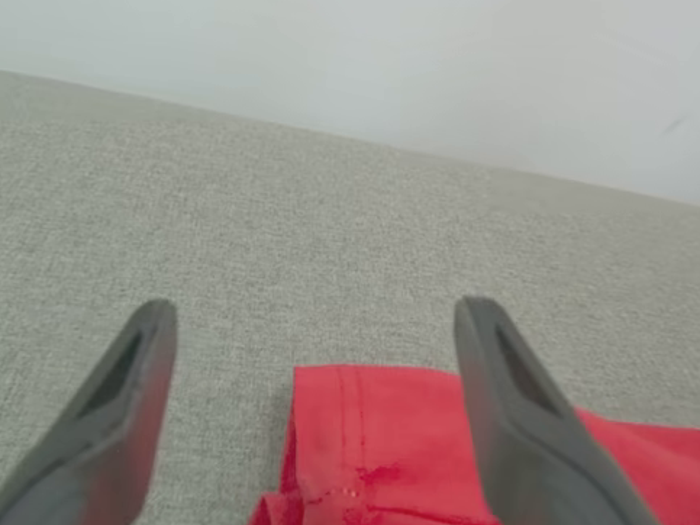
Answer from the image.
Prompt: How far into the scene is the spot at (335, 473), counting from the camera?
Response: 160 mm

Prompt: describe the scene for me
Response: A crumpled red cloth with a stitched seam lies on a grey, textured surface at the bottom of the view. Two grey gripper fingers reach in from the lower left and lower right. A plain whitish area runs across the top, and no other objects are clearly visible.

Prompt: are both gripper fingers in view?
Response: yes, one on each side

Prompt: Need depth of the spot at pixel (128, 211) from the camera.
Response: 265 mm

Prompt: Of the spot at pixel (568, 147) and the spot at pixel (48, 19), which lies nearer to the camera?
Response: the spot at pixel (48, 19)

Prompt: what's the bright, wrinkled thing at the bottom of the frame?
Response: a piece of red fabric

